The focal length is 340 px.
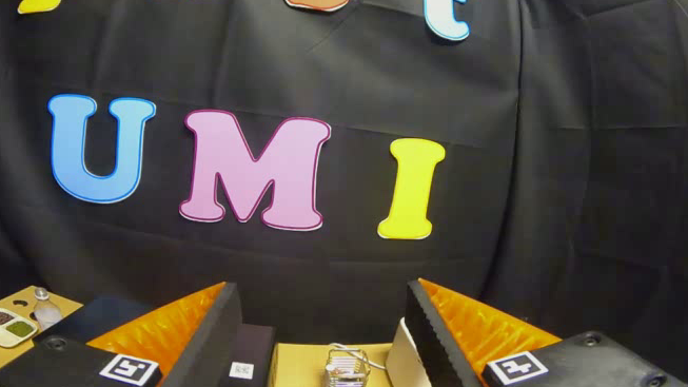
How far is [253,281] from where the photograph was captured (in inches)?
32.42

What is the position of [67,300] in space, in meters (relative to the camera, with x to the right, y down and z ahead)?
(-0.794, 0.408, 0.732)

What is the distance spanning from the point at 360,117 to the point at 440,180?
284 mm

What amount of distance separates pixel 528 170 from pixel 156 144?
99.6cm

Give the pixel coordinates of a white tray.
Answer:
(3,327)

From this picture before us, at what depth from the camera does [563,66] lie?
78.7 cm

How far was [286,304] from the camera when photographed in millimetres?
846

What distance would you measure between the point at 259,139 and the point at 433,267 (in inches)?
23.46

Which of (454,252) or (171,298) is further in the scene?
(454,252)

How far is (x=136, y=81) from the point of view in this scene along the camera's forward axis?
707 mm

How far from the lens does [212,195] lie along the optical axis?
78.1 centimetres

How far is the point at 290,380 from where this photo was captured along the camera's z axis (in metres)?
0.617

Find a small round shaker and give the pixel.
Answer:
(43,308)

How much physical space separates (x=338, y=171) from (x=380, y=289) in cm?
37.7

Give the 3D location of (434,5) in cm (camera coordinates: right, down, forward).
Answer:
(27.2, -60.2, 82.6)

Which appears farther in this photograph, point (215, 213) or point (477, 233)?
point (477, 233)

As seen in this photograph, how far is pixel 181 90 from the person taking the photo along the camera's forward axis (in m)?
0.734

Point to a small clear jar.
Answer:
(345, 375)

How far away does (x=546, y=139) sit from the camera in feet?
2.824

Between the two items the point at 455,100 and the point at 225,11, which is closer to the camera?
the point at 225,11
